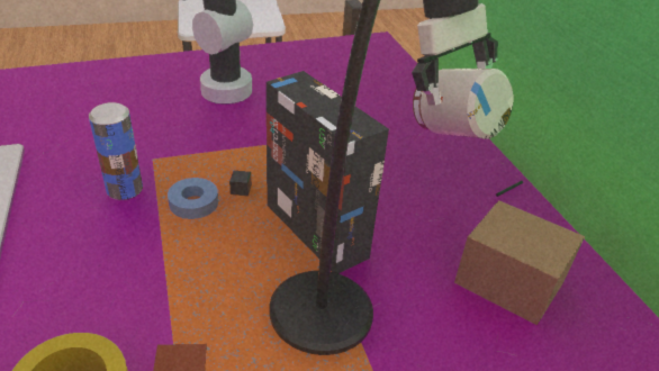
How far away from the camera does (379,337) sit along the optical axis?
64.7 centimetres

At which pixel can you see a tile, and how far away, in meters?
(179, 367), 0.591 meters

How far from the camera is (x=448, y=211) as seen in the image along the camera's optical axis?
0.832m

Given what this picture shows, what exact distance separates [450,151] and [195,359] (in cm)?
54.6

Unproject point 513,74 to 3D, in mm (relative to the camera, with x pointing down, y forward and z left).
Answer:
(-210, 1155, -348)

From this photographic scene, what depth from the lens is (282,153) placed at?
72.4 cm

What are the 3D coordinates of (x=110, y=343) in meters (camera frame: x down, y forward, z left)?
(0.159, 0.555, 0.220)

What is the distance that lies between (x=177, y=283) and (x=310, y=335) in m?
0.185

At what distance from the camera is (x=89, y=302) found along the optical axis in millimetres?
654

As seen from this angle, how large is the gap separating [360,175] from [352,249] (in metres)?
0.111

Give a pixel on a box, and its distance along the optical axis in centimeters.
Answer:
(517,260), 65.0 centimeters

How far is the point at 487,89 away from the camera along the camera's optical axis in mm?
744

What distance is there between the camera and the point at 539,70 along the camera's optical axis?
1.081 metres

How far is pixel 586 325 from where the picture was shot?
2.243ft

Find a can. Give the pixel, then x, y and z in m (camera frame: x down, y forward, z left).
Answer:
(116, 151), at (-0.046, 0.753, 0.287)

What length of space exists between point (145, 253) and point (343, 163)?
33.6 centimetres

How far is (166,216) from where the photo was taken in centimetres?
78.5
